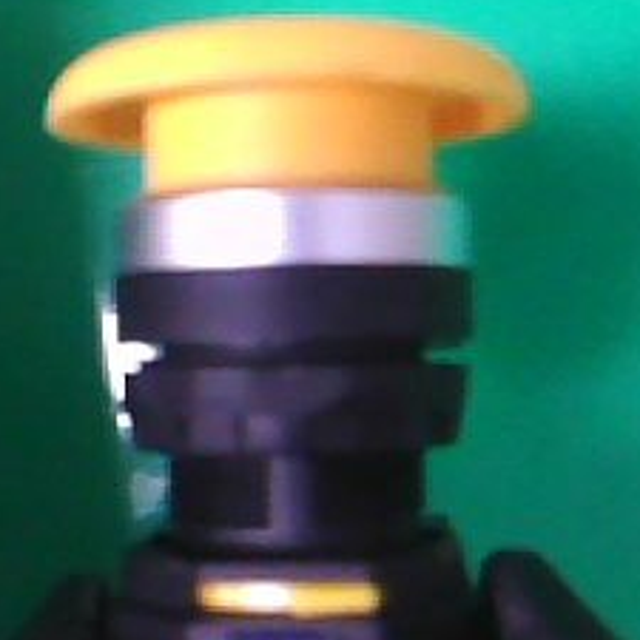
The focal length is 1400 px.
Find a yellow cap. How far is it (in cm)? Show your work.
Position in the image: (248, 98)
Edges: (49, 107), (524, 101)
Span in the image = √((524 − 49)² + (107 − 101)²) = 475 px
Real span ≈ 3.8 cm
Distance = focal length × real span / span in the image = 1400 × 3.8 / 475 = 11.2 cm
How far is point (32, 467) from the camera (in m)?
0.172
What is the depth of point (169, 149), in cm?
10.9
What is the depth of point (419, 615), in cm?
10.2
